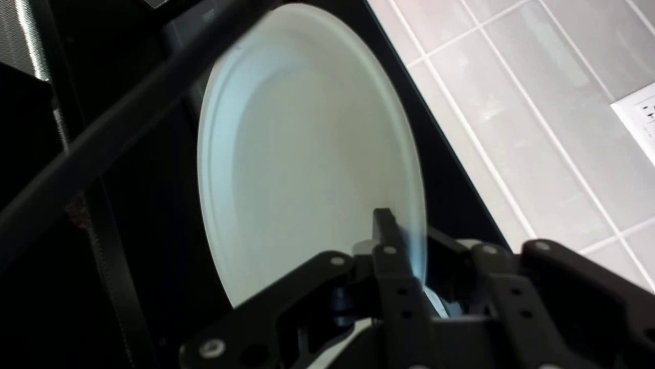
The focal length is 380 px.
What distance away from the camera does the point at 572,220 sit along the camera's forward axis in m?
0.590

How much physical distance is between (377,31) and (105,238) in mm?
371

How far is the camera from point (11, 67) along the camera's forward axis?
80.3cm

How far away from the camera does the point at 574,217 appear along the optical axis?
0.589 m

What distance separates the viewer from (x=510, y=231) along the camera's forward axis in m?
0.615

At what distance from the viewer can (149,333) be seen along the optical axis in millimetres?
407

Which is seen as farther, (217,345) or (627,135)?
(627,135)

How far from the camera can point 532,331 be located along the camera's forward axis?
0.080 metres

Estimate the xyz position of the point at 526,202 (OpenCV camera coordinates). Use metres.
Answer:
(0.320, 0.024, 0.611)

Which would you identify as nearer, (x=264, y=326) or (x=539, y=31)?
(x=264, y=326)

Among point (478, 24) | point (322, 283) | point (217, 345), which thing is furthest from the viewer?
point (478, 24)

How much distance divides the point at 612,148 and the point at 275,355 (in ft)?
2.224

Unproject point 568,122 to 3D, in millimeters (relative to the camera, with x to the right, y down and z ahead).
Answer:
(383, -105, 605)

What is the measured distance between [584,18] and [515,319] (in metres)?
0.722

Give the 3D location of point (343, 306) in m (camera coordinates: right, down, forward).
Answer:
(0.004, 0.039, 0.122)

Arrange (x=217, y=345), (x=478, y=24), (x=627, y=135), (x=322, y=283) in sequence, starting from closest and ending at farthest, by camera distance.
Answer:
(x=217, y=345) → (x=322, y=283) → (x=627, y=135) → (x=478, y=24)

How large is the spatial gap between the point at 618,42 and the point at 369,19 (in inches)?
19.82

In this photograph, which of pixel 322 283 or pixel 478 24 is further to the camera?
pixel 478 24

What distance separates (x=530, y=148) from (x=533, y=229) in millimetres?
132

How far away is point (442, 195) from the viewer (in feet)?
0.956

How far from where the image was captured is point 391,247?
0.127 metres

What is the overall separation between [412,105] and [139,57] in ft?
1.923

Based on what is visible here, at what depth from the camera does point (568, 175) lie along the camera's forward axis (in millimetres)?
597
